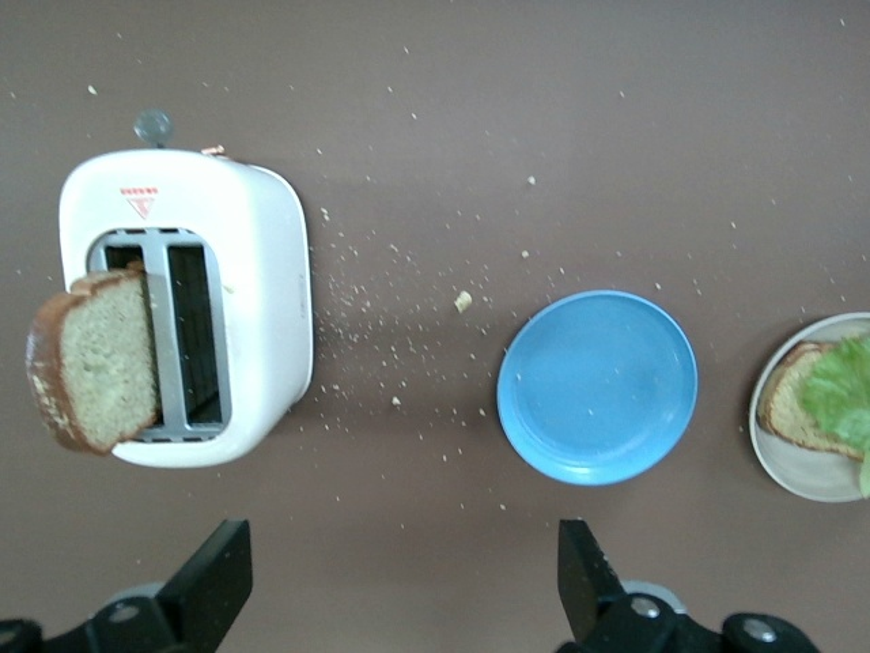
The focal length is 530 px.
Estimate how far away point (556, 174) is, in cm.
49.6
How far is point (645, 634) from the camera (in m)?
0.10
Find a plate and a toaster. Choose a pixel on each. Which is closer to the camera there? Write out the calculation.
Plate: at (596, 397), depth ≈ 53.3 cm
Toaster: at (212, 225), depth ≈ 34.0 cm
Compare the depths: 34.0 < 53.3
Closer: toaster
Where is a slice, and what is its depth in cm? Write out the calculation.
Position in the image: (91, 370)
Edge pixels: (80, 279), (101, 453)
Apparent size = √((101 - 80)² + (453 - 279)²) = 175 px
Real size ≈ 10.5 cm
Depth = focal length × real size / apparent size = 530 × 10.5 / 175 = 31.8 cm
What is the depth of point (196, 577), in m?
0.12
